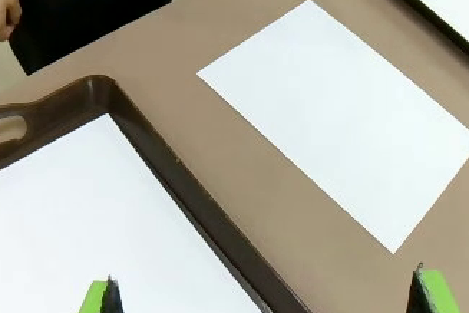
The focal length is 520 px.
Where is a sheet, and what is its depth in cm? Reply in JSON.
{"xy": [329, 101], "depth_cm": 60.3}
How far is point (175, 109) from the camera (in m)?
0.560
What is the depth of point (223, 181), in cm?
52.4
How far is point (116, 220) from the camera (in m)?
0.474
